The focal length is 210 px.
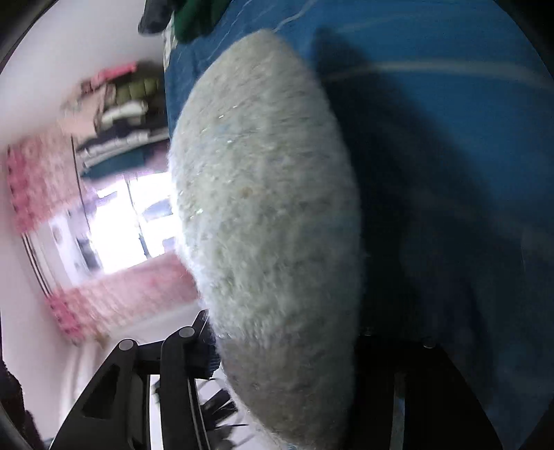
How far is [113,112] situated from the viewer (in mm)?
1013

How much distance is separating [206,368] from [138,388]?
2.9cm

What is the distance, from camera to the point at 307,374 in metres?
0.054

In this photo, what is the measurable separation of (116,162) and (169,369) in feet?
5.928

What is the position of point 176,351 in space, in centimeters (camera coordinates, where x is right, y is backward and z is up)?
(-3.9, -6.8, -4.5)

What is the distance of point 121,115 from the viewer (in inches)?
41.95

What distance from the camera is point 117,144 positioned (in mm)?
1152

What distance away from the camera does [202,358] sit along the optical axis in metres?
0.072

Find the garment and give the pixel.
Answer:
[267, 208]

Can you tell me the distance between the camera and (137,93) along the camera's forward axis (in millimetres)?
1052

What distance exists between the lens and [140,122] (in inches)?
45.62

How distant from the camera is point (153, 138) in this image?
1.266m

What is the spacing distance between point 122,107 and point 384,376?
177.4cm

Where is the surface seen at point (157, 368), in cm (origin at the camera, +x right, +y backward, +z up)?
(-4.8, -6.4, -5.4)
